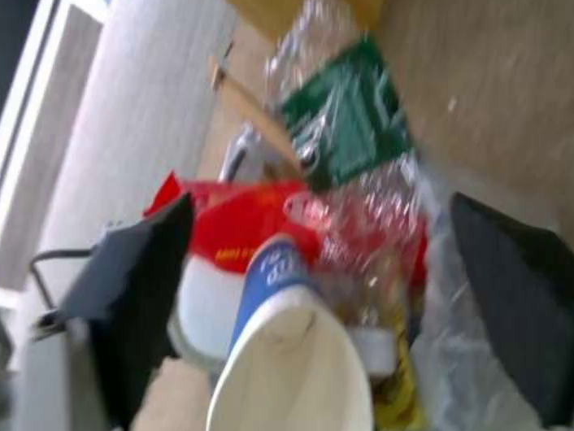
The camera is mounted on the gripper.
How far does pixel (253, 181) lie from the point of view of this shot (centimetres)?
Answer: Approx. 29.8 centimetres.
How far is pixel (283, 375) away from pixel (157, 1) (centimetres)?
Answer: Approx. 209.2 centimetres.
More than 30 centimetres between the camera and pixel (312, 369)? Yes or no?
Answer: No.
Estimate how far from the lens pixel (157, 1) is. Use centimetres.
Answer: Approx. 196.9 centimetres.
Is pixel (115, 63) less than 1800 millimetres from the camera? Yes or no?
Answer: No.
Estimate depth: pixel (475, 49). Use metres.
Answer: Approx. 0.569 metres.
